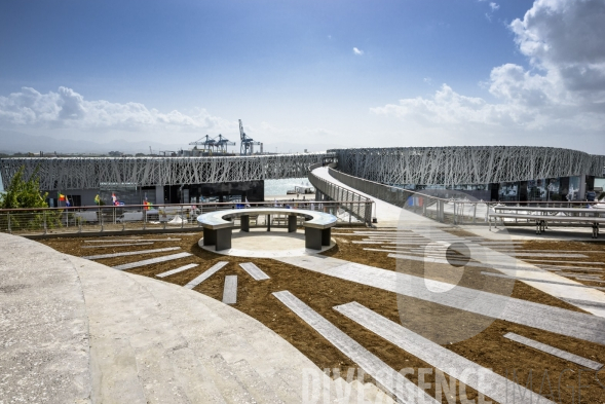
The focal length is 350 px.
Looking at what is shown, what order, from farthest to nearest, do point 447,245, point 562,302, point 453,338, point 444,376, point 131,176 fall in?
1. point 131,176
2. point 447,245
3. point 562,302
4. point 453,338
5. point 444,376

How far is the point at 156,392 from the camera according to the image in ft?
11.8

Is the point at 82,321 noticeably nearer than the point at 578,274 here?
Yes

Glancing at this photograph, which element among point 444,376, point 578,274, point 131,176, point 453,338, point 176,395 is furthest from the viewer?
point 131,176

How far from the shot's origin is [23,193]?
59.9 ft

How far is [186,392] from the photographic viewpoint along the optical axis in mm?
3632

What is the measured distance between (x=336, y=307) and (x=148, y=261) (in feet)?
18.7

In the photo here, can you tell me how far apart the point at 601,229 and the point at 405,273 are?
10.8 m

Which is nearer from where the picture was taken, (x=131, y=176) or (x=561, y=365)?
(x=561, y=365)

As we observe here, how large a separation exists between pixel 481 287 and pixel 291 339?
14.9 ft

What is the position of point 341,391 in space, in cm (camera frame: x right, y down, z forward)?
(43, 208, 389)

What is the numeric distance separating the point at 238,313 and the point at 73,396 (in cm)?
343

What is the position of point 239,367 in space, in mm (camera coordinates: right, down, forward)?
(-746, 1972, 4226)

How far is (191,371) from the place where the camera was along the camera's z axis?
3.97m

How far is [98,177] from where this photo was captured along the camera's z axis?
61246 millimetres

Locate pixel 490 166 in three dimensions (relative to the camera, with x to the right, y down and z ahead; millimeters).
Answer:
(36588, -6982, 69118)

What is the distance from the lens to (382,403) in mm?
3730

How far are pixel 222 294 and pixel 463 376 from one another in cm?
452

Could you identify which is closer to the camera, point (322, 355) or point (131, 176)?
point (322, 355)

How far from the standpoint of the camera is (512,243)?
11.9 m

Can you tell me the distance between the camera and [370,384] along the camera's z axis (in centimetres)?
407

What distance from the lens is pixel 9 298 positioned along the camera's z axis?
4595mm

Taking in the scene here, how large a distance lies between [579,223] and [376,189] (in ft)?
39.1
